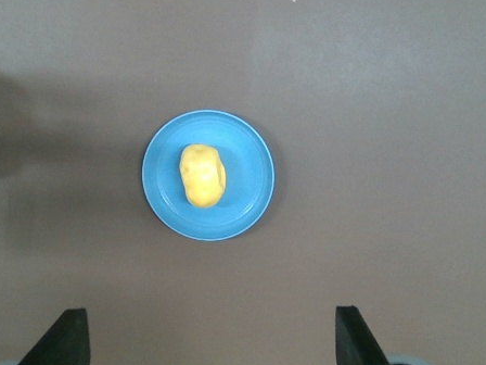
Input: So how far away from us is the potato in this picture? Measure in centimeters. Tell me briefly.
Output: The camera is 59.5 cm from the potato.
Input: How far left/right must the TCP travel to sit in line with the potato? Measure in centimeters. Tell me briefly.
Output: It comes to 3.9 cm to the left.
